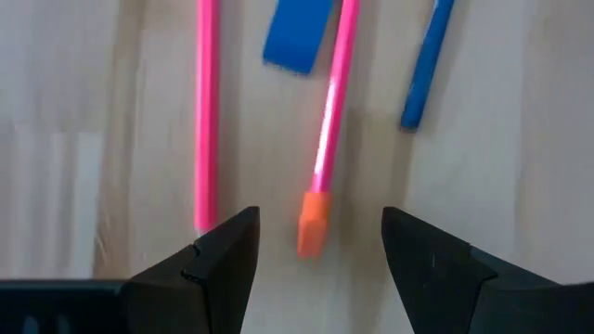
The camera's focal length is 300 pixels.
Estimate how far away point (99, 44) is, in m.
0.114
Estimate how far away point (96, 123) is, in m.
0.114
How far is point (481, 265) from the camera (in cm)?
6.5
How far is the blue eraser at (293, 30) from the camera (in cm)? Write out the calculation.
Actual size ≈ 2.1 cm
Edges: (271, 23), (321, 39)
Size in the image = √((321 - 271)² + (39 - 23)²) = 52 px
Depth = focal length × actual size / size in the image = 300 × 2.1 / 52 = 12.1 cm
